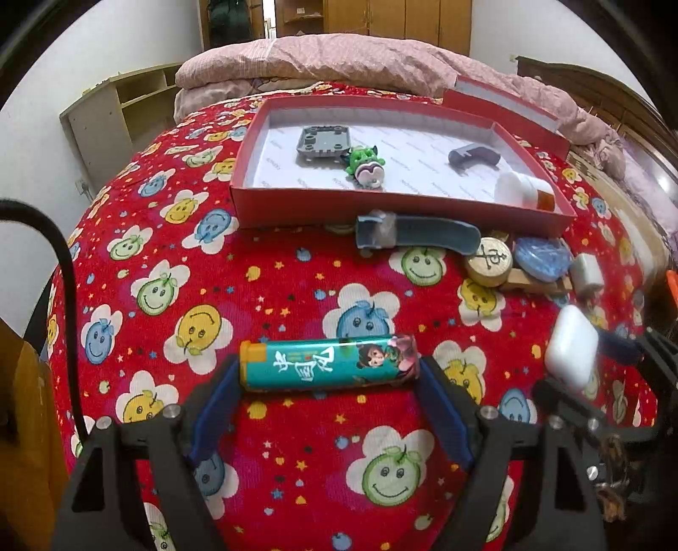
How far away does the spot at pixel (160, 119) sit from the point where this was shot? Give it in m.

Approximately 1.235 m

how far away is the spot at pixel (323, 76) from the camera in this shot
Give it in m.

Approximately 0.555 m

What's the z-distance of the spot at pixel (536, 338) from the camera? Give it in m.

Approximately 0.123 m

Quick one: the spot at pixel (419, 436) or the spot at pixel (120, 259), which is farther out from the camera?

The spot at pixel (120, 259)

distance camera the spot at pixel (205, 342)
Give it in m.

Approximately 0.123 m

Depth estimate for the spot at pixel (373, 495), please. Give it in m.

Approximately 0.085 m

